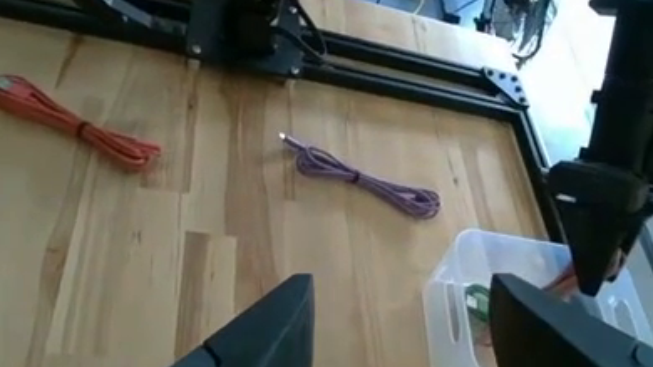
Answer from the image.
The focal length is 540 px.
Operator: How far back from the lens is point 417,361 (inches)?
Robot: roughly 18.9 in
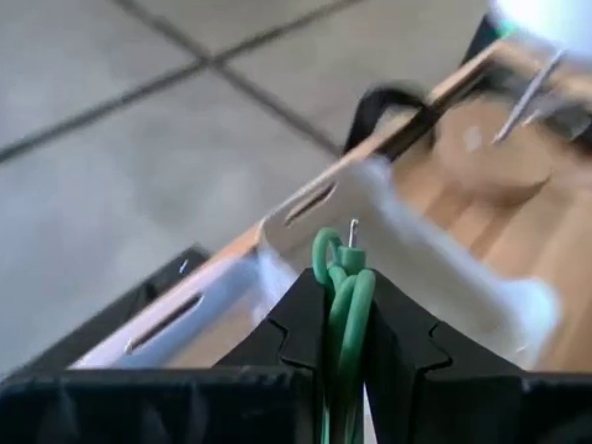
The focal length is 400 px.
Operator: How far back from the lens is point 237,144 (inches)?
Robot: roughly 65.7 in
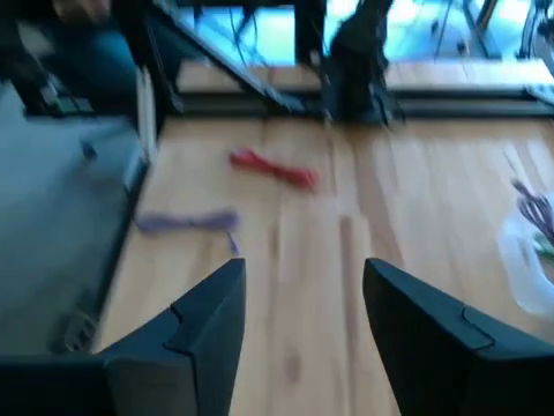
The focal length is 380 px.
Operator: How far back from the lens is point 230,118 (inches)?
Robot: roughly 28.5 in
